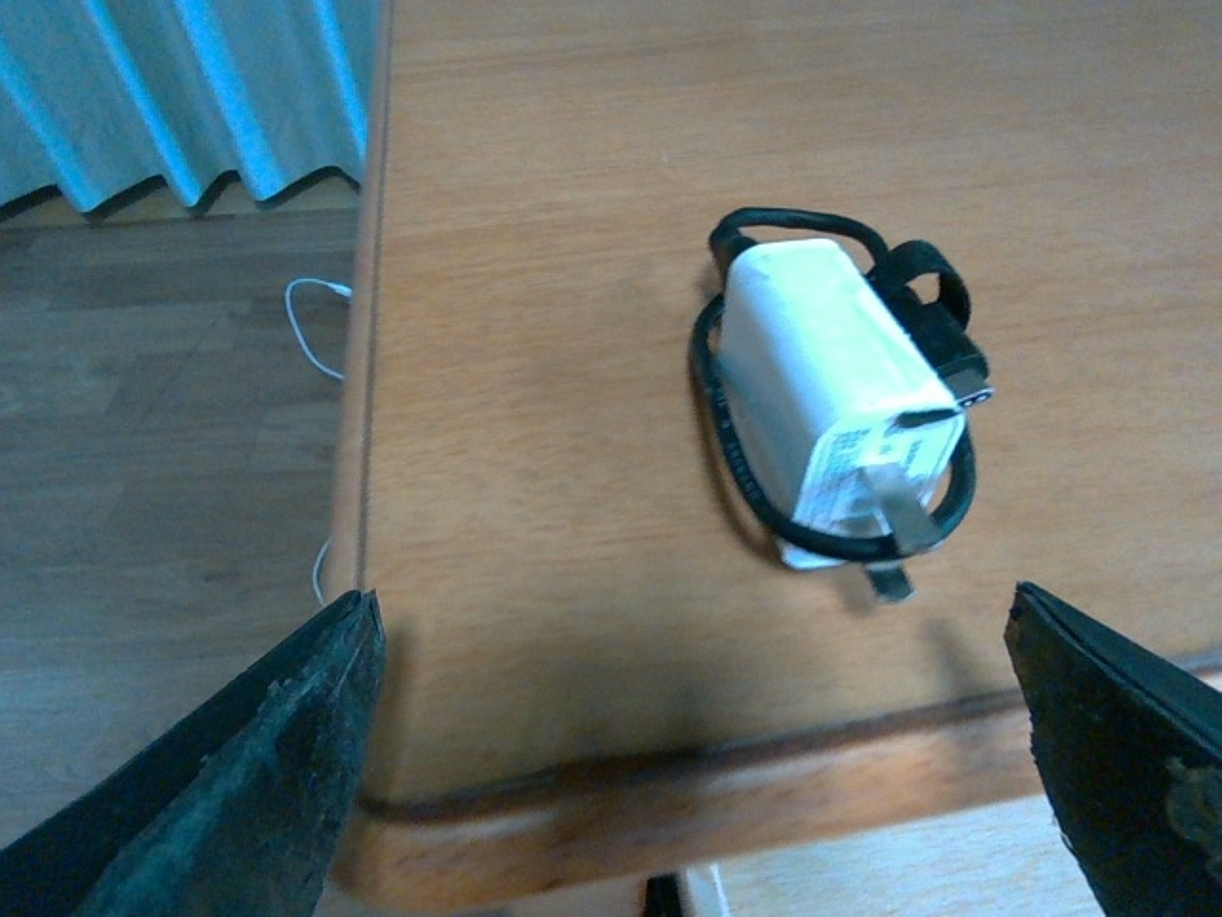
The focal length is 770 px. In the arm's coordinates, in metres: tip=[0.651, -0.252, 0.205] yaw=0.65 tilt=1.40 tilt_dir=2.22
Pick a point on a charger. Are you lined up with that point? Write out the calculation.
Charger: at (831, 383)
Where the gripper would land, going straight down: (669, 712)
Gap right in the image ≈ 0.023 m
Gap up in the image ≈ 0.029 m
Image right, in the arm's axes = (cos(yaw), sin(yaw)) = (cos(0.65), sin(0.65)) = (0.796, 0.605)
Image up, in the arm's axes = (-sin(yaw), cos(yaw)) = (-0.605, 0.796)
Move = gap right * image right + gap up * image up = 0.023 * (0.796, 0.605) + 0.029 * (-0.605, 0.796) = (0.001, 0.037) m
New position = tip + move = (0.651, -0.252) + (0.001, 0.037) = (0.652, -0.215) m
Length of the move = sqrt(0.001^2 + 0.037^2) = 0.037 m
Lined up (within 0.02 m)? 0.037 >= 0.02, so no
